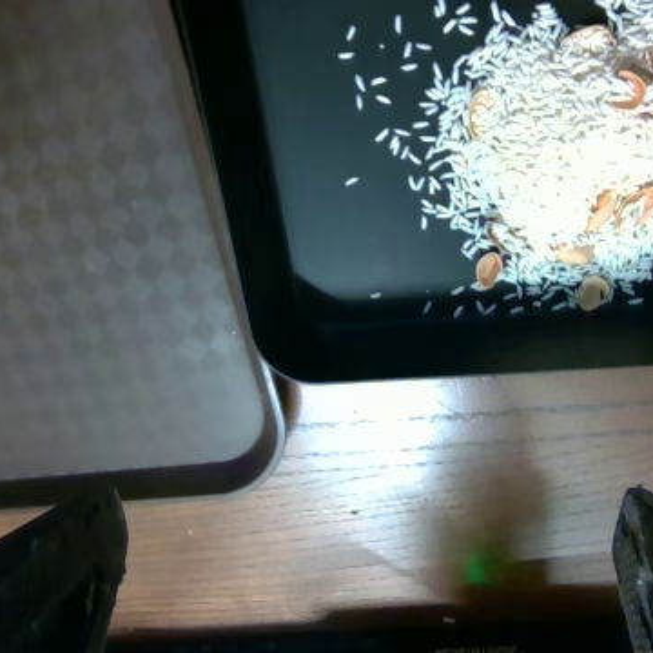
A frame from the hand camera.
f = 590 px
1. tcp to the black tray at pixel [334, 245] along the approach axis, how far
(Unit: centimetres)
18.4 cm.
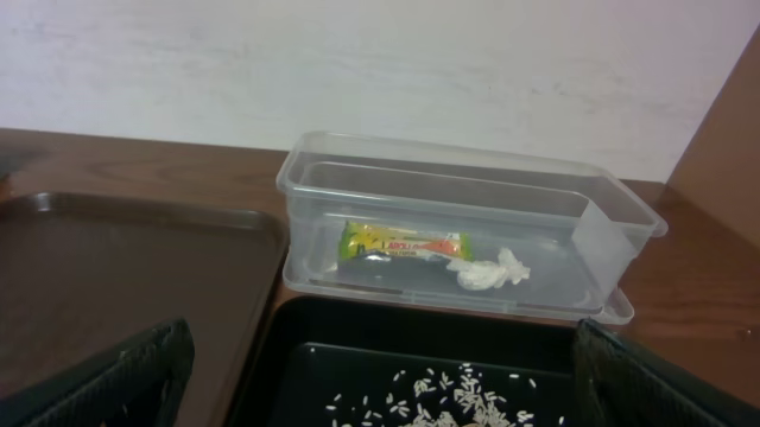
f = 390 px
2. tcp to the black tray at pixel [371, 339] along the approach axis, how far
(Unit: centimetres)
15.4 cm.
